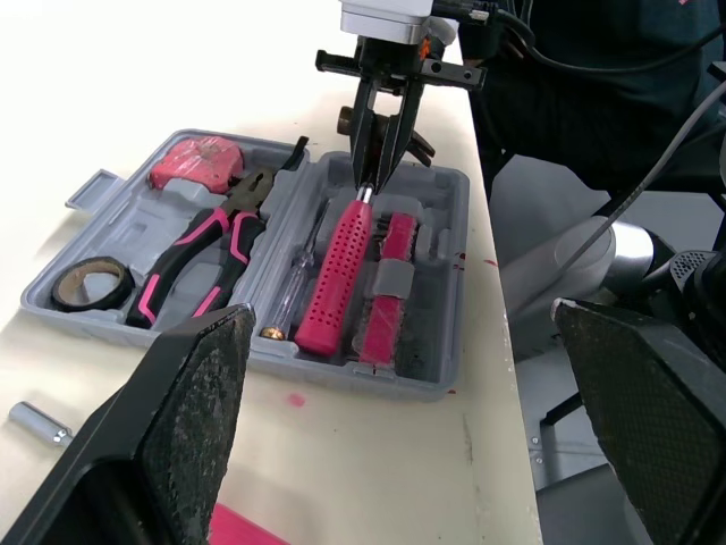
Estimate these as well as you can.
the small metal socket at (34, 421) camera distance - 20 cm
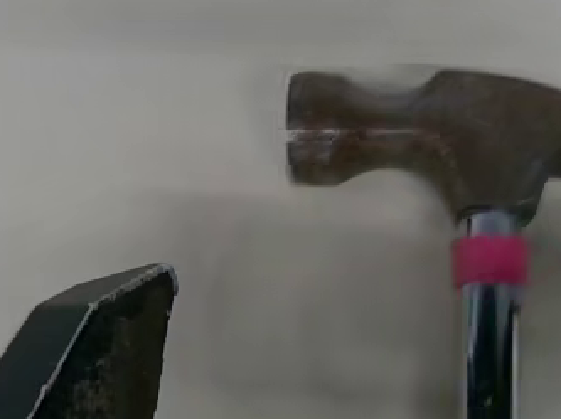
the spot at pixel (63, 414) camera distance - 6 cm
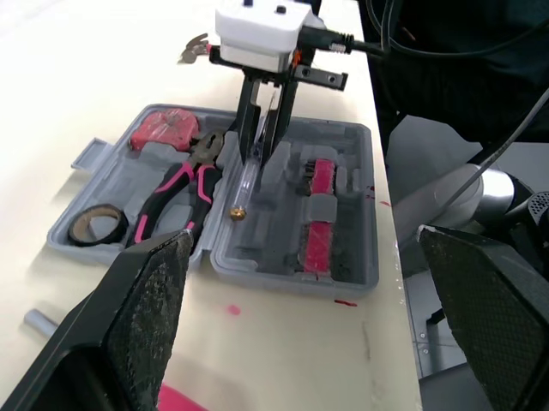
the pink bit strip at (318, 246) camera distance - 24 cm
